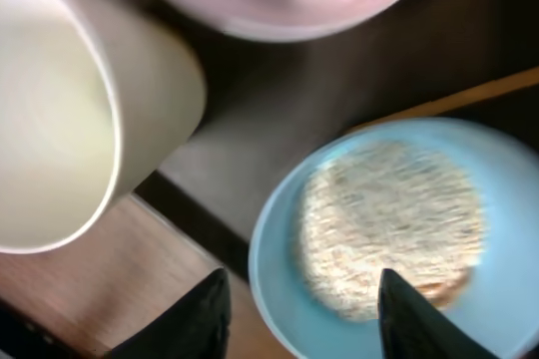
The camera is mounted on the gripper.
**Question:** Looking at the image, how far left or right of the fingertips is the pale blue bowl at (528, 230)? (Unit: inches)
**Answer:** Around 4.1 in to the right.

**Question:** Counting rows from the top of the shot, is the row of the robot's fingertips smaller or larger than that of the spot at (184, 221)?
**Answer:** The row number is larger for the robot's fingertips.

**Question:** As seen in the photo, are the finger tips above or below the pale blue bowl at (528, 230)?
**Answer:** In the photo, the finger tips are below the pale blue bowl at (528, 230).

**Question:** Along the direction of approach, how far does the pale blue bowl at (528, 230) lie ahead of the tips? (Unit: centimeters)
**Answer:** Estimated 5.2 cm.

